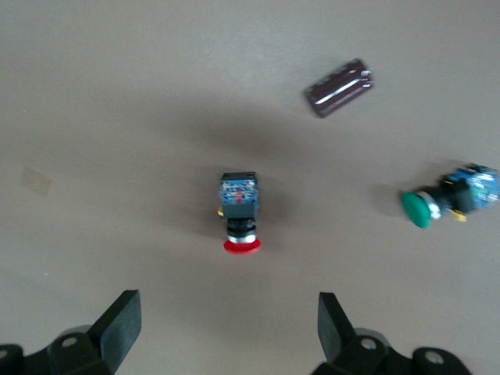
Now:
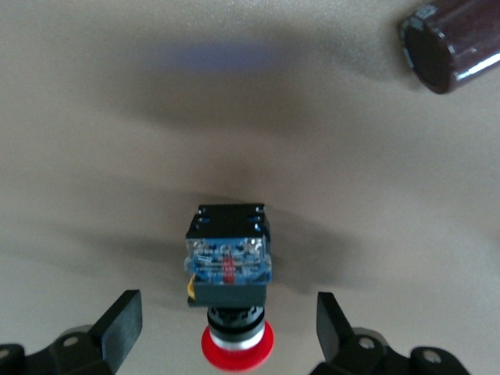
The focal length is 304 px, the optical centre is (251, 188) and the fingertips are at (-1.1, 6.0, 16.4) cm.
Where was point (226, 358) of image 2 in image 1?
[236, 248]
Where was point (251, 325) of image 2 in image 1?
[249, 229]
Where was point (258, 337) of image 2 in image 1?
[252, 239]
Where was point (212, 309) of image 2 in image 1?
[229, 221]
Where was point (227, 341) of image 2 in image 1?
[237, 237]
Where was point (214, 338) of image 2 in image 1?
[230, 238]
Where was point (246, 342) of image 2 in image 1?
[246, 238]
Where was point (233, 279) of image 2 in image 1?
[240, 200]
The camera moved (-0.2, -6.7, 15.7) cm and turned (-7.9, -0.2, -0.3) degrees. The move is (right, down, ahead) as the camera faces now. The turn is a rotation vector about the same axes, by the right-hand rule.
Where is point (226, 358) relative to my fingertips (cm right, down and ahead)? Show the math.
Match in image 1: (236, 248)
Lens distortion: small
With the camera's turn undone = (236, 248) rotated by (7.9, 0.2, 0.3) degrees = (237, 205)
Shift in y = 205 - 358 = -153 px
Pixels from centre = 205 - 188 = 17 px
Depth = (focal length * move down - pixels from centre * move ahead) / shift = (304 * (-6.7) - 17 * 15.7) / (-153) = (-2036.8 - 266.9) / (-153) = -2303.7 / (-153) = 15.1 cm
Right of the camera ≈ -1.3 cm
Down from the camera ≈ 8.6 cm
From the fingertips = (right, down, depth) - fingertips = (-1.3, 8.6, 15.1) - (-1.1, 6.0, 16.4) = (-0.2, 2.6, -1.3) cm
Between the fingers? no
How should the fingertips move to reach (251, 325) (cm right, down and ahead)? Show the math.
Match in image 1: (249, 229)
Lens distortion: small
With the camera's turn undone = (249, 229) rotated by (7.9, 0.2, 0.3) degrees = (250, 187)
Shift in y = 187 - 325 = -138 px
Pixels from centre = 187 - 188 = -1 px
Depth = (focal length * move down - pixels from centre * move ahead) / shift = (304 * (-6.7) - (-1) * 15.7) / (-138) = (-2036.8 - (-15.7)) / (-138) = -2021.1 / (-138) = 14.6 cm
Right of the camera = (x - centre x) * depth / focal length = (251 - 251) * 14.6 / 304 = 0.0 cm
Down from the camera = (y - centre y) * depth / focal length = (325 - 188) * 14.6 / 304 = 6.6 cm
From the fingertips = (right, down, depth) - fingertips = (0.0, 6.6, 14.6) - (-1.1, 6.0, 16.4) = (1.1, 0.6, -1.8) cm
Between the fingers? yes
